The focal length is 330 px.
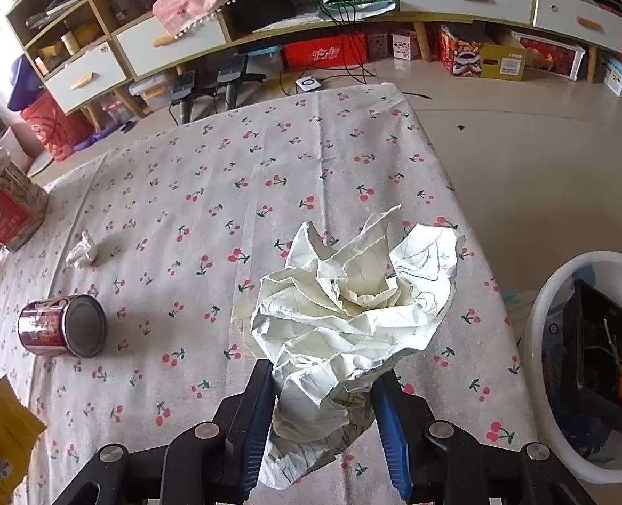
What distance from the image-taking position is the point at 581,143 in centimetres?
67.4

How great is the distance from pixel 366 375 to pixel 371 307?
0.022 meters

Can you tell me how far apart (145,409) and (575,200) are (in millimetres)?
864

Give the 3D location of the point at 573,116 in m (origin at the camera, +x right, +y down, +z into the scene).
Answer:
(0.833, -0.471, 0.743)

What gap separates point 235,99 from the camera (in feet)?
3.200

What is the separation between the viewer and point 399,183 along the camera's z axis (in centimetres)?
26.1

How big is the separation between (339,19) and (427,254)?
1008 millimetres

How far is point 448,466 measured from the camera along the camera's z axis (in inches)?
2.28

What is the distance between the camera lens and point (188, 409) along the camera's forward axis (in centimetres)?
18.7

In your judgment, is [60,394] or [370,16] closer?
[60,394]

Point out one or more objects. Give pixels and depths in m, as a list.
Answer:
- white bin [552, 295]: 0.193 m

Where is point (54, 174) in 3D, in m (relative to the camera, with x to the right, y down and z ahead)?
(-1.193, -0.400, 1.157)

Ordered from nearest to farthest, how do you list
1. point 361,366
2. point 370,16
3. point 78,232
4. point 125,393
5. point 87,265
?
point 361,366 → point 125,393 → point 87,265 → point 78,232 → point 370,16

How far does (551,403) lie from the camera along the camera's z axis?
17.2 centimetres

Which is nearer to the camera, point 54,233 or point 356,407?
point 356,407

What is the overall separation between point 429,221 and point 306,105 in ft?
0.637

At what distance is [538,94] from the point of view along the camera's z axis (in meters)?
0.821

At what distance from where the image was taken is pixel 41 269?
0.297 meters
